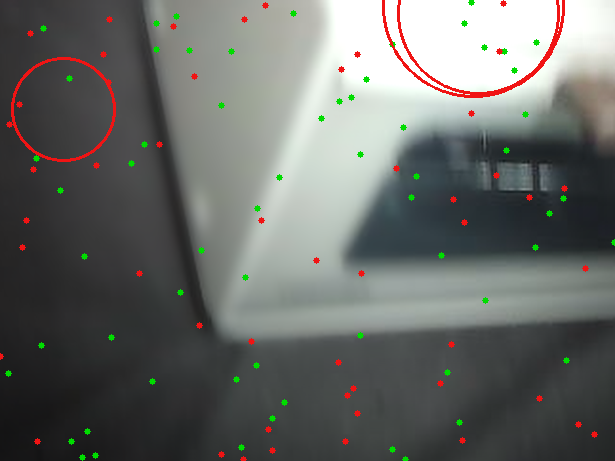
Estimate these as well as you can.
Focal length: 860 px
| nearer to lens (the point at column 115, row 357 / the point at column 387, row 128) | The point at column 387, row 128 |
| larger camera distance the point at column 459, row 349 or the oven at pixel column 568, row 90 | The point at column 459, row 349 |
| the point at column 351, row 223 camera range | 12.5 inches |
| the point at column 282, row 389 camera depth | 15.3 inches |
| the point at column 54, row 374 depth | 14.4 inches |
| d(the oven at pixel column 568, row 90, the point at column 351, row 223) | 3.6 inches |
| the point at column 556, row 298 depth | 16.4 inches |
